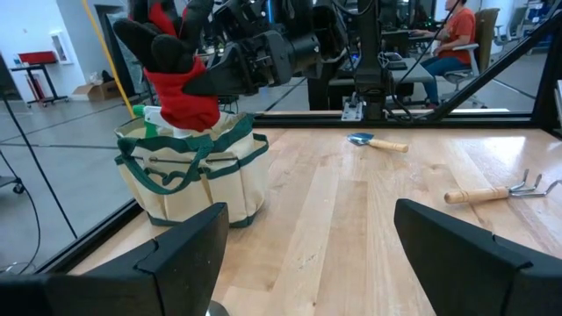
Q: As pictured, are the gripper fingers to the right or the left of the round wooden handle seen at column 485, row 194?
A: left
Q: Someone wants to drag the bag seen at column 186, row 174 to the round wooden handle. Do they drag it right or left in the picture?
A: right
